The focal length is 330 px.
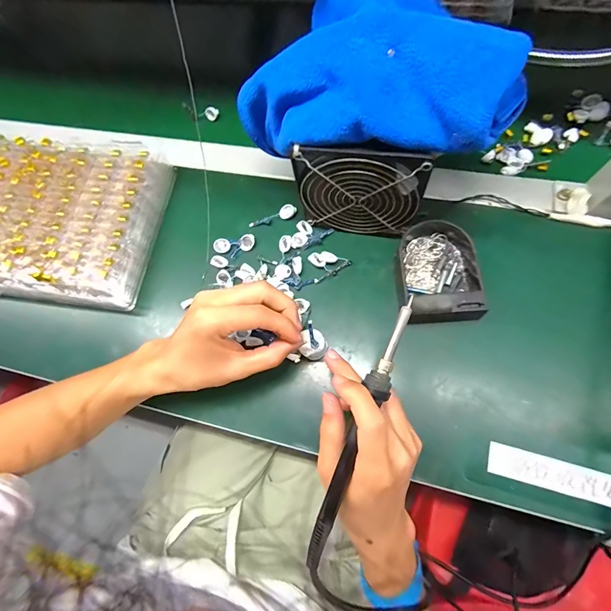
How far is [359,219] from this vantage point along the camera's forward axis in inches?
13.72

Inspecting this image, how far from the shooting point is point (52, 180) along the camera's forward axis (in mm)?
400

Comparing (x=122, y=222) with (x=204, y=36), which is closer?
(x=122, y=222)

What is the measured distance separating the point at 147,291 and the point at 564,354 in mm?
453

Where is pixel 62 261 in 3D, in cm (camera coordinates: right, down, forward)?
(-26.8, -4.8, 36.2)

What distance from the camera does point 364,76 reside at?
231 millimetres

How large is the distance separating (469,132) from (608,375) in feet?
0.861

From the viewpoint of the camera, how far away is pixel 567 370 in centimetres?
32.5

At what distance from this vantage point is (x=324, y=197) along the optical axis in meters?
0.322

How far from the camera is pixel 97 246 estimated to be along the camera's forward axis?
363 millimetres

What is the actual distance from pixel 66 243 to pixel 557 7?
2.323ft

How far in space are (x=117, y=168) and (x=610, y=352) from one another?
0.559 metres

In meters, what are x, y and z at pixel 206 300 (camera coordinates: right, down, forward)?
(-0.078, -0.004, 0.260)

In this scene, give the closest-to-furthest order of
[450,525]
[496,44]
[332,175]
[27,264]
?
[496,44] < [332,175] < [27,264] < [450,525]

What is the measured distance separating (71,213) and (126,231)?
79 millimetres

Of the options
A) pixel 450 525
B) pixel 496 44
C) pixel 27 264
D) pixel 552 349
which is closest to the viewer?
pixel 496 44

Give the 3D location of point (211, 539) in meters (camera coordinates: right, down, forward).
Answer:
(-0.122, 0.303, 0.427)

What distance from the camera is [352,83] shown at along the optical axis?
23.4cm

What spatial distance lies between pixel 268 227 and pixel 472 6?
0.423 meters

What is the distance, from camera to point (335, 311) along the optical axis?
0.349 m

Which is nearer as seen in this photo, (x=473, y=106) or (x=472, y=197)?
(x=473, y=106)

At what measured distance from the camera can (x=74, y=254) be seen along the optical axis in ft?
1.194

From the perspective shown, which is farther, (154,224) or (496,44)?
(154,224)
